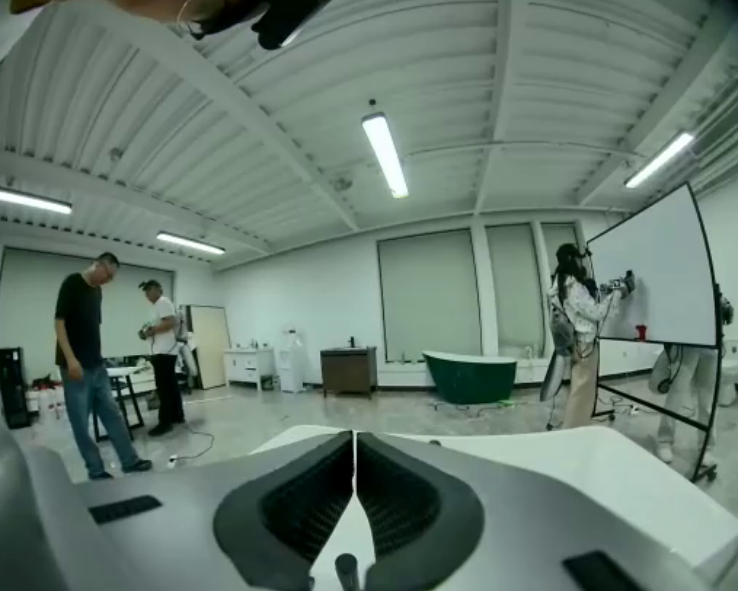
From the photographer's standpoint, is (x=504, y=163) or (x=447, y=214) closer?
(x=504, y=163)

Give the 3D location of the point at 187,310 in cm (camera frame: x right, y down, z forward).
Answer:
(-476.4, 30.4, 468.3)

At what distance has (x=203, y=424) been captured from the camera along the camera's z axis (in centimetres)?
252.6

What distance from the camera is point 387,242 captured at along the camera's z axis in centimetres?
529.7

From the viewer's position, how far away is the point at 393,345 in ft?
15.88

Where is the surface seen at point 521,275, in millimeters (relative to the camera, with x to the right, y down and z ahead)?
(3408, -493, 4456)

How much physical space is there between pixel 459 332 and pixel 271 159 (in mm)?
4858

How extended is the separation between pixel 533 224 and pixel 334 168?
14.908ft

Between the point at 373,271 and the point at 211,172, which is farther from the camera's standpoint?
the point at 373,271

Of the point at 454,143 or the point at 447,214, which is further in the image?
the point at 447,214

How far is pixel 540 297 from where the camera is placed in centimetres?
427.8

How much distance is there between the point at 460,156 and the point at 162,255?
7.51 meters

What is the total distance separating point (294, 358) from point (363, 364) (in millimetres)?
1802

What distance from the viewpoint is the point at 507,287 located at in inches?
176.87

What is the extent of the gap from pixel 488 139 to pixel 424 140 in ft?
3.44

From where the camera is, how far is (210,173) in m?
3.05

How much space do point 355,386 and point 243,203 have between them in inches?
174.97

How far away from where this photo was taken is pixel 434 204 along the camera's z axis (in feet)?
16.08

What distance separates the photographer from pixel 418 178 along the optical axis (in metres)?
4.04

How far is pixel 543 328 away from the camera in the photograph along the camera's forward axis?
4.16 m

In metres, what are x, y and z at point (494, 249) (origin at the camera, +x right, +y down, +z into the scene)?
(2.839, -1.074, 4.692)
